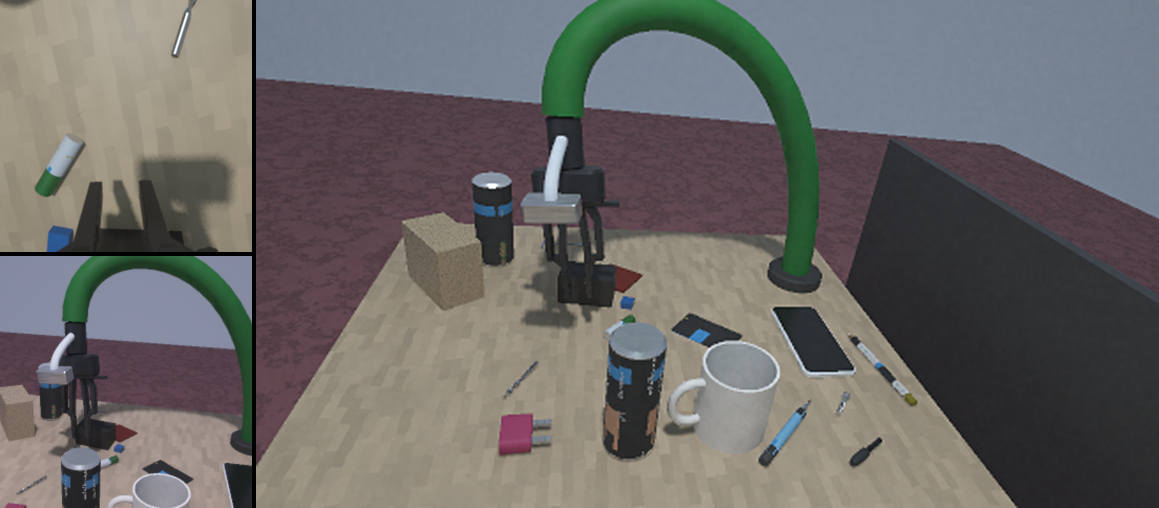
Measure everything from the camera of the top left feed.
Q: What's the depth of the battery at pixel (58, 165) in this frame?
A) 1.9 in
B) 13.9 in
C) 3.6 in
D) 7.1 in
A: D
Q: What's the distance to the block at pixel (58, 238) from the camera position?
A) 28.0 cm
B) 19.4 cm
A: B
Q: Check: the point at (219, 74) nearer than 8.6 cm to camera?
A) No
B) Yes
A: A
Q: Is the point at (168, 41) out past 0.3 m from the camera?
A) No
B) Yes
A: A
